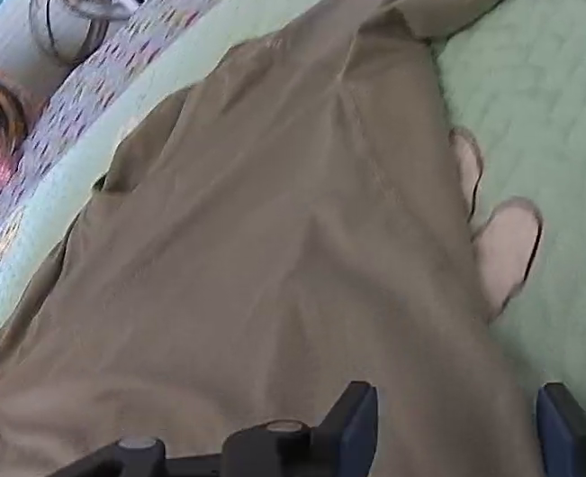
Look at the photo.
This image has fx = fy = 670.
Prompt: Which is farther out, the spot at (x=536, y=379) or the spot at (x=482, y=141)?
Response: The spot at (x=482, y=141)

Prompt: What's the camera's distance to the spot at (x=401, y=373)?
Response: 0.206 m

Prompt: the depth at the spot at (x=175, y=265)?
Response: 0.388 m

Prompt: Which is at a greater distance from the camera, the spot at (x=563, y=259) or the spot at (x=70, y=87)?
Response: The spot at (x=70, y=87)

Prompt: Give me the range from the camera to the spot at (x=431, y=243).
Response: 0.232 m

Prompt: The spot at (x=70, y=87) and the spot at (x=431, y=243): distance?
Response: 1.451 m

